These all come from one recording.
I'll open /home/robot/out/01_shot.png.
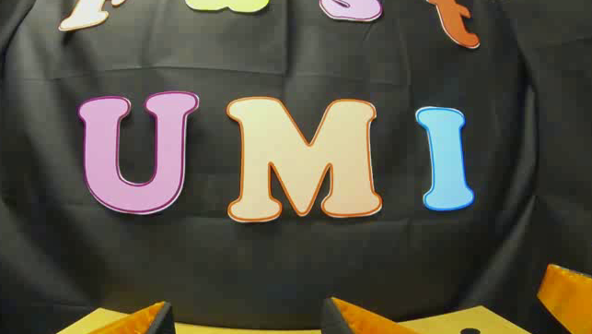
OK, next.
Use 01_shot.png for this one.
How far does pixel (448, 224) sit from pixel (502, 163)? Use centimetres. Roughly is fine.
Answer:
24
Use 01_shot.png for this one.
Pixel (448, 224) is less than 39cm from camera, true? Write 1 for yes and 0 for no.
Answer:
0
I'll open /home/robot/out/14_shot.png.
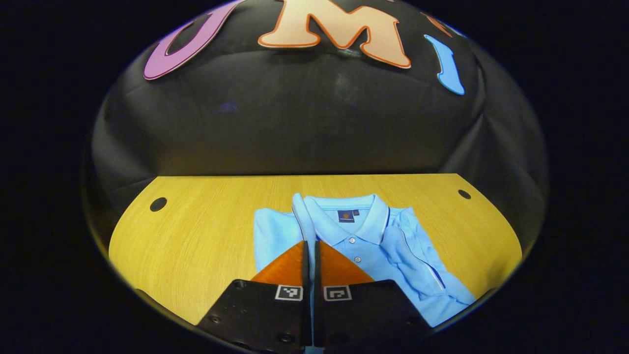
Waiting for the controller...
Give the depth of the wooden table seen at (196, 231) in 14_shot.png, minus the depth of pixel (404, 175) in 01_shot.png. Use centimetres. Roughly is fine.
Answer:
-47
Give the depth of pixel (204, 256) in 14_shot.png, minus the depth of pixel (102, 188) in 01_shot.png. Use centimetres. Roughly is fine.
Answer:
-41
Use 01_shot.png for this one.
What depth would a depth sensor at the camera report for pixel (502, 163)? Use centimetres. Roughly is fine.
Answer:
64
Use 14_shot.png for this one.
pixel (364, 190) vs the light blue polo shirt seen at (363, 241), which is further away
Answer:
pixel (364, 190)
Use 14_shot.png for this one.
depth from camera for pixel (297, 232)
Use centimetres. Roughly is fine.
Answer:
20
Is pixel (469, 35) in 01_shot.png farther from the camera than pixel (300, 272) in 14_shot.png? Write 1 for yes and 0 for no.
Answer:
1
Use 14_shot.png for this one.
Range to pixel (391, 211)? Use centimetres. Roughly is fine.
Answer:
25
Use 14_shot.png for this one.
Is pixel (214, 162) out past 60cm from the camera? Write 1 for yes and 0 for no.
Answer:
0
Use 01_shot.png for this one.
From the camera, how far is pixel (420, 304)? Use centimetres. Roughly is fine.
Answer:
63
